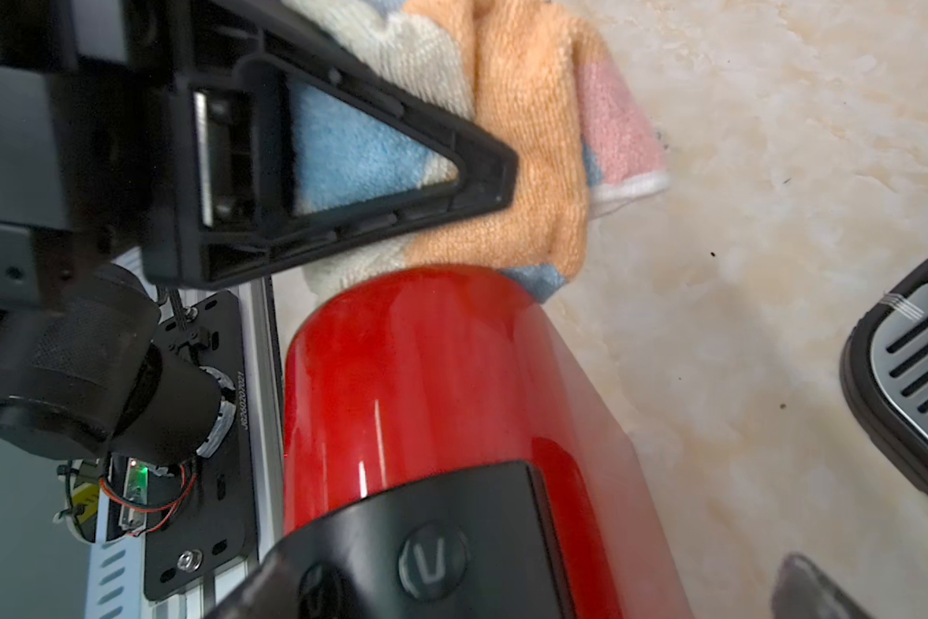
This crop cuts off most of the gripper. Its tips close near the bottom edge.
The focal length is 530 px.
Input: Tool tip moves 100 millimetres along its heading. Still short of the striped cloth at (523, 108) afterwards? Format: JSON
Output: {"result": false}
